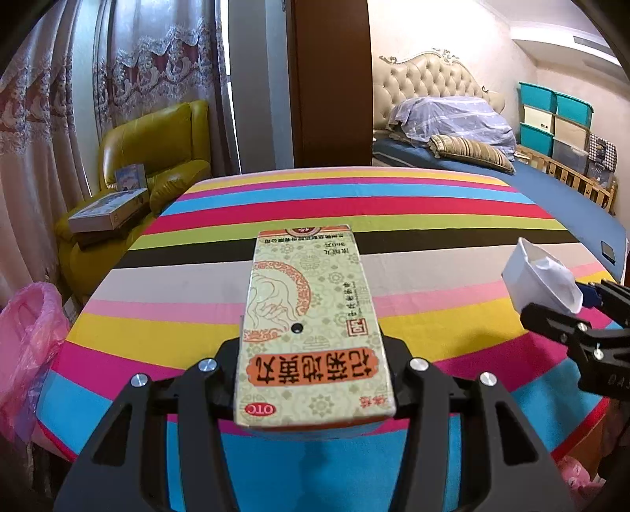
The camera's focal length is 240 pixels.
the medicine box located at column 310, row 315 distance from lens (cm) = 9
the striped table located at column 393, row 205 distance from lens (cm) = 34
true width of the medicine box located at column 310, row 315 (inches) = 2
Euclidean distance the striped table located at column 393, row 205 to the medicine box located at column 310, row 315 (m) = 0.30
